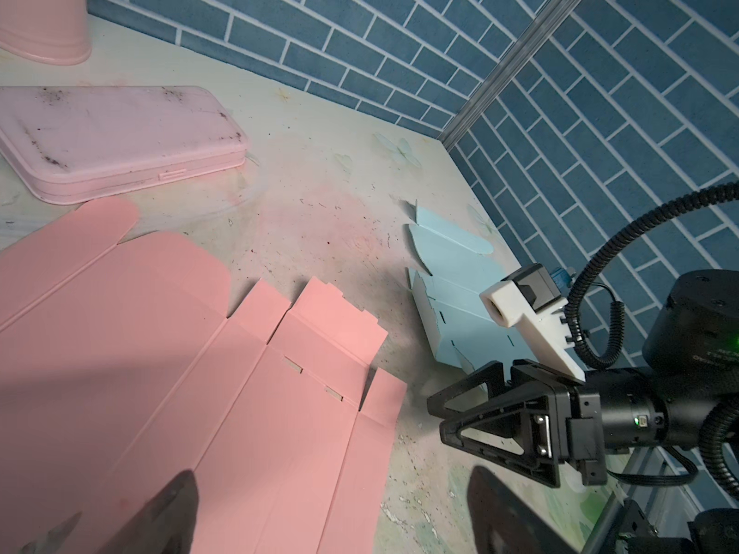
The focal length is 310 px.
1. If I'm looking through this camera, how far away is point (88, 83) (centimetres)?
~29.7 centimetres
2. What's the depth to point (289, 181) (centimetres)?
~40.1 centimetres
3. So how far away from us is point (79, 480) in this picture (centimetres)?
~14.8 centimetres
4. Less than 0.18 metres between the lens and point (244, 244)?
no
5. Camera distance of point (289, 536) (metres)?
~0.196 metres
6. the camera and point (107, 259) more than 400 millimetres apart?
no
